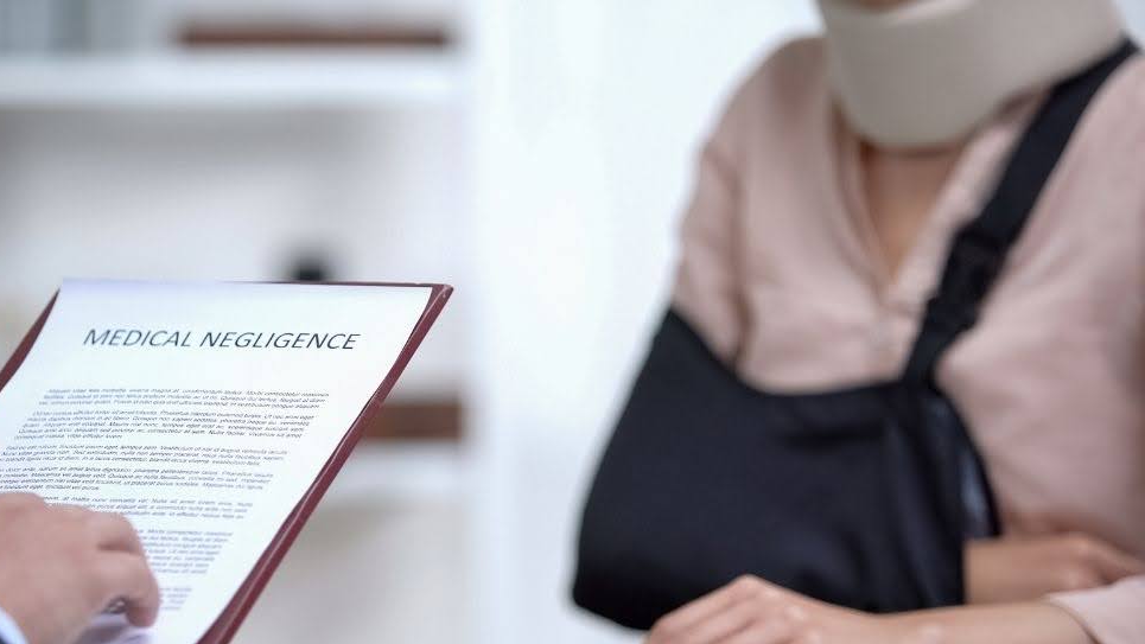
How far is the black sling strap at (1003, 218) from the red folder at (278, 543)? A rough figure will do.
About 63 centimetres apart.
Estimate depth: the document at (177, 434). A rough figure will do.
Somewhere near 121 centimetres.
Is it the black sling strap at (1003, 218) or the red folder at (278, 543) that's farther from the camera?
Farther: the black sling strap
